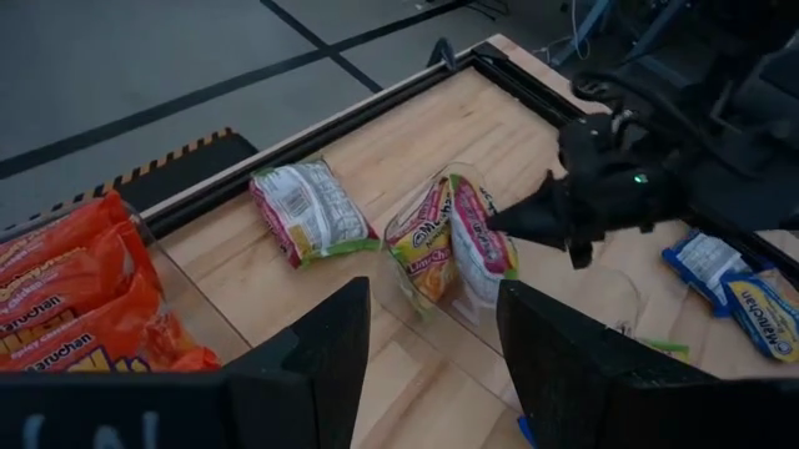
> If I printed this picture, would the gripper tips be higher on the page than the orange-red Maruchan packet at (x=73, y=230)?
No
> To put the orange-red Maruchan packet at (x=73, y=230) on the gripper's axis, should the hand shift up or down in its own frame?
Down
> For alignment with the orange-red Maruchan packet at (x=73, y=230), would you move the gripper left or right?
Left
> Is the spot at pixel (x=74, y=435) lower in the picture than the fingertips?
Yes
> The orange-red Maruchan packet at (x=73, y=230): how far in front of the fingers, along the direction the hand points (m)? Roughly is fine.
Approx. 0.18 meters
